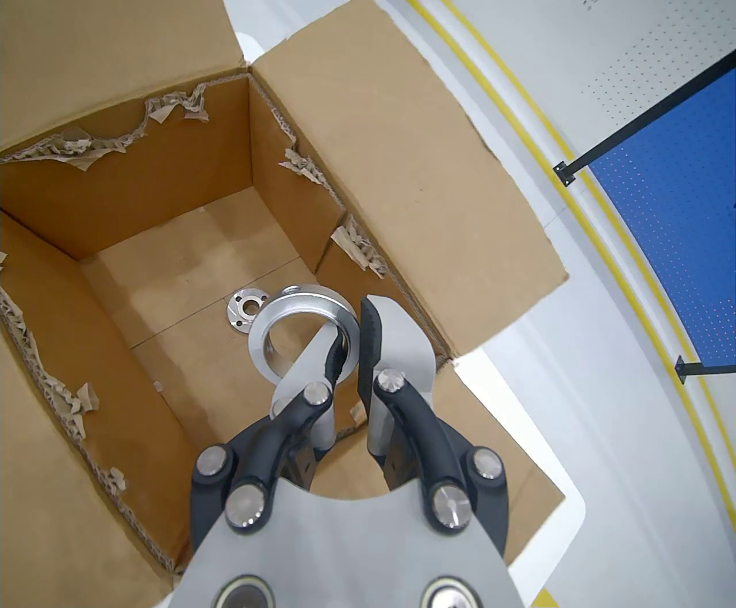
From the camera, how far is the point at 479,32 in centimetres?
148.2

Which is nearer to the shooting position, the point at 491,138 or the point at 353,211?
the point at 353,211

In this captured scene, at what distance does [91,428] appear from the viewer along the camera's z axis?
0.170 metres

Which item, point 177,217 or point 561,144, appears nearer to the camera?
point 177,217

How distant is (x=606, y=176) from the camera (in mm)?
1499

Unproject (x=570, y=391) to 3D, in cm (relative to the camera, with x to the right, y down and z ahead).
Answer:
(96.0, 39.4, 126.4)

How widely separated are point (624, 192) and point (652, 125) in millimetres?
358

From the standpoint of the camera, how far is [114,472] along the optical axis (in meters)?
0.165

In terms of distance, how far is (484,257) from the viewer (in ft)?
0.746

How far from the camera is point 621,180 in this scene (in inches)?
57.18

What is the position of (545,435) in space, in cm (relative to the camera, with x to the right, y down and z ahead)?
(77.3, 54.4, 115.9)

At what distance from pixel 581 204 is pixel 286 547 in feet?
7.034

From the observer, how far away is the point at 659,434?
141.4cm

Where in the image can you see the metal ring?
(299, 299)

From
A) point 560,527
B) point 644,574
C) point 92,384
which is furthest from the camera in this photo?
point 644,574

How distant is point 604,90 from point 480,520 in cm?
204.5

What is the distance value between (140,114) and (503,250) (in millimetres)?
310

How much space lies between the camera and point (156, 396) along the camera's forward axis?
281mm
